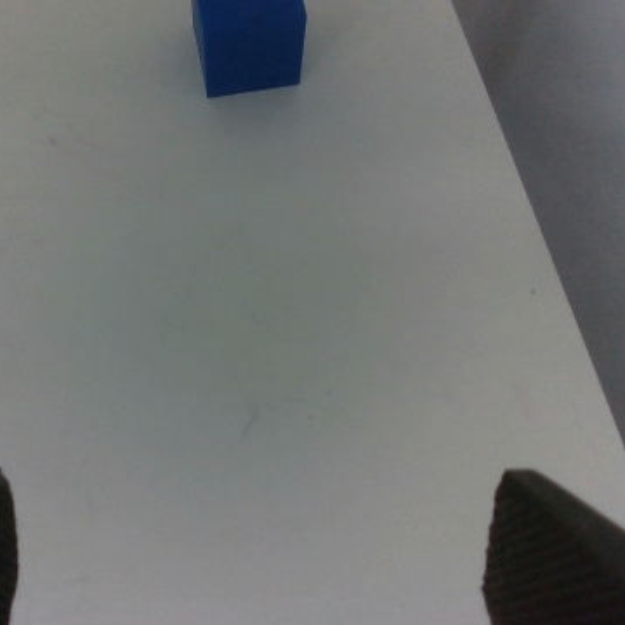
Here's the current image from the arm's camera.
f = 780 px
Should the hand be moved left or right to match up with the blue cube?
right
tcp to the blue cube along the approach axis, how far
Give it in mm. Leave out the unit.
308
